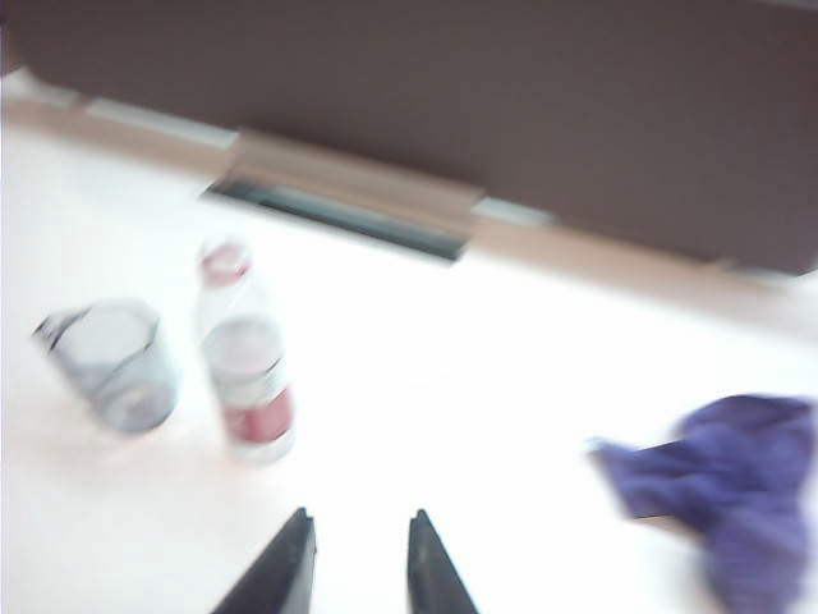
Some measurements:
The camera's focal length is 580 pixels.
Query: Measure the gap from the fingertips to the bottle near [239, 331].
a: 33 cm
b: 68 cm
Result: a
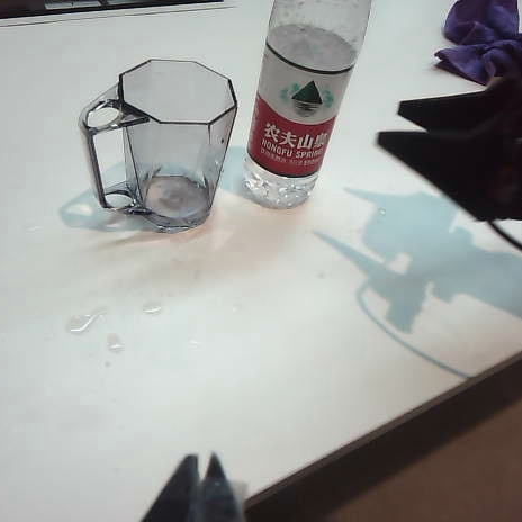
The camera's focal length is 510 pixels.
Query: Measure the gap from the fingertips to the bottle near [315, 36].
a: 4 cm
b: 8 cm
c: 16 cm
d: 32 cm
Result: d
